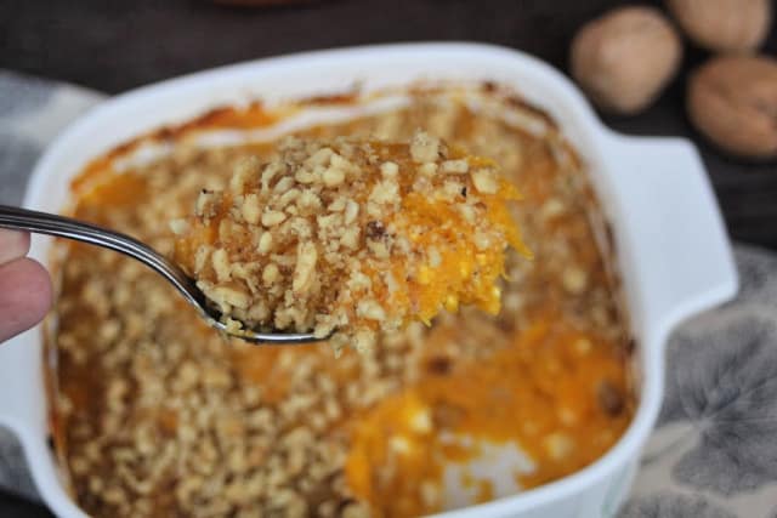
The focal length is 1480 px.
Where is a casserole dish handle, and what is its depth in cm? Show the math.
Pixel: (668, 229)
Endpoints: (646, 137), (685, 317)
Apparent size = sqrt((685 - 646)^2 + (317 - 137)^2) = 184 px
True size: about 5.3 cm
Distance = focal length * true size / apparent size = 1480 * 5.3 / 184 = 42.6 cm
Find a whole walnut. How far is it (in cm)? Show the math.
Pixel: (625, 58)
Endpoints: (583, 89), (670, 26)
Apparent size = sqrt((670 - 583)^2 + (89 - 26)^2) = 107 px
True size: about 3.6 cm
Distance = focal length * true size / apparent size = 1480 * 3.6 / 107 = 49.8 cm
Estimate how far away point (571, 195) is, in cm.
46.0
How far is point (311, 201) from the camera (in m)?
0.363
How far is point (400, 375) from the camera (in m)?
0.445
